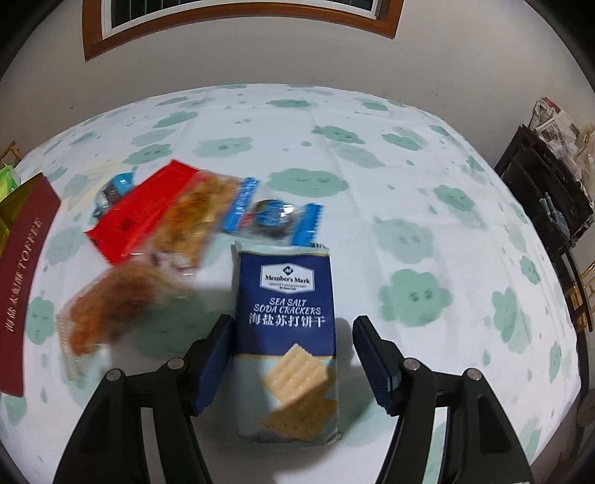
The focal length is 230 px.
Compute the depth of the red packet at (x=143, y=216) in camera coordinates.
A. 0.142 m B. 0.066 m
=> A. 0.142 m
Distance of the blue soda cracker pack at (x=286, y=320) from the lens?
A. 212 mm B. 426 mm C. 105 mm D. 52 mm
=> C. 105 mm
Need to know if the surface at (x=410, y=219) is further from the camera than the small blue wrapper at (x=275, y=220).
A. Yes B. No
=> A. Yes
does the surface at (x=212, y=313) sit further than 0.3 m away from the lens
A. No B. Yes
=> A. No
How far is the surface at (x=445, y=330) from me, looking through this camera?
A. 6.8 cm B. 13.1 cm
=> B. 13.1 cm
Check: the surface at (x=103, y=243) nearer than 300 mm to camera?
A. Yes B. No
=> A. Yes
